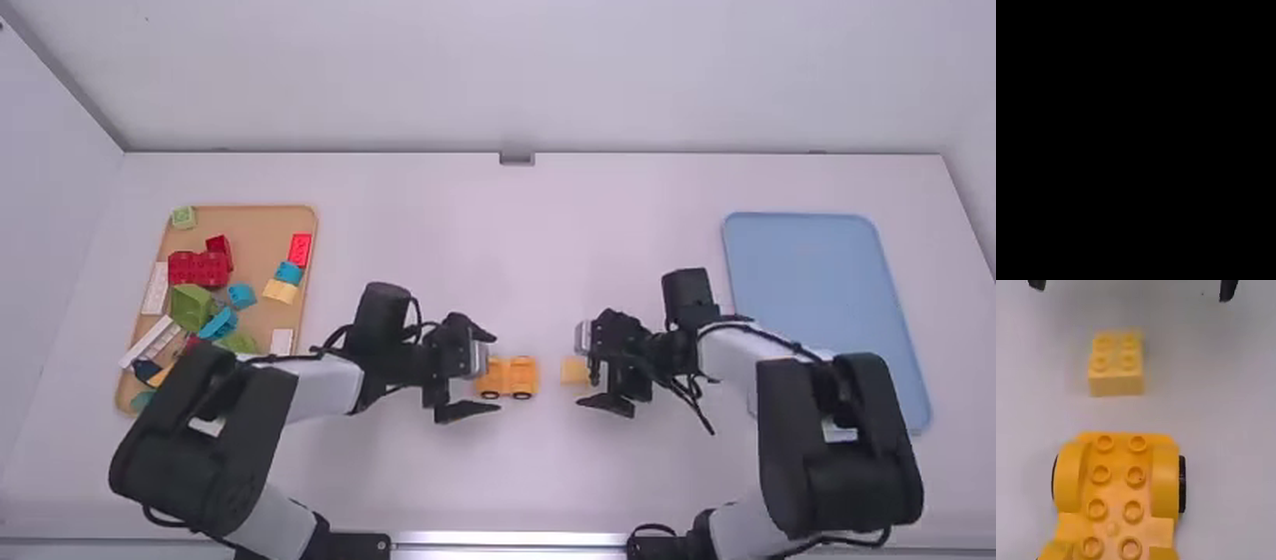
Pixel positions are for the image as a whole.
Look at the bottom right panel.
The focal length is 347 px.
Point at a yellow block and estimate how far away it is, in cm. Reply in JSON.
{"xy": [1117, 365], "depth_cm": 20.2}
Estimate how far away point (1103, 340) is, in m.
0.214
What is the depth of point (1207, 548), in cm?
15.8
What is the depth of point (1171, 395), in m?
0.209
